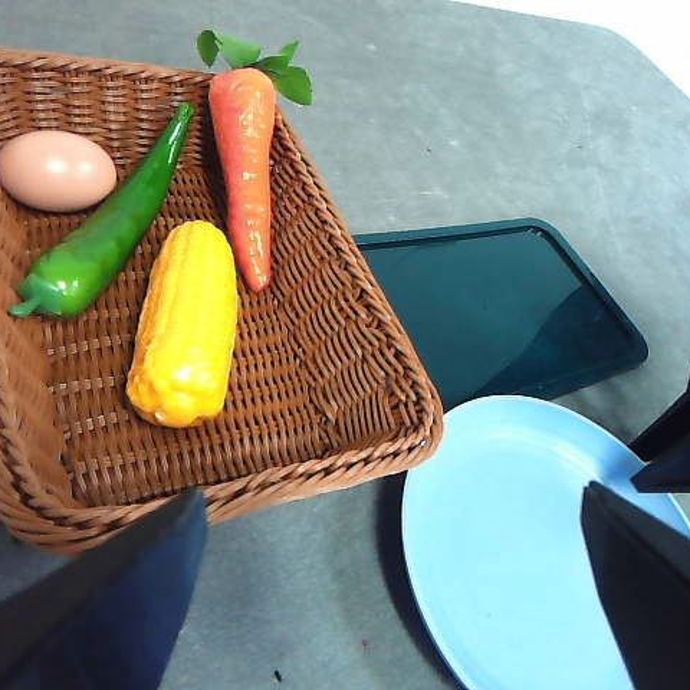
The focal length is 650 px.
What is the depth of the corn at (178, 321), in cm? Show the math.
True size ≈ 4.5 cm
Opposite edges: (140, 314), (235, 333)
Apparent size = sqrt((235 - 140)^2 + (333 - 314)^2) = 97 px
Distance from the camera = focal length * true size / apparent size = 650 * 4.5 / 97 = 30.2 cm
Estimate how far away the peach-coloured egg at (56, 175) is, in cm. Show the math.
True size ≈ 4.2 cm
Opposite edges: (56, 131), (56, 210)
Apparent size = 210 - 131 = 79 px
Distance from the camera = focal length * true size / apparent size = 650 * 4.2 / 79 = 34.6 cm
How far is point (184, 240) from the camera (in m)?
0.348
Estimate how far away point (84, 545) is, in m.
0.229
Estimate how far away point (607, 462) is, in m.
0.425
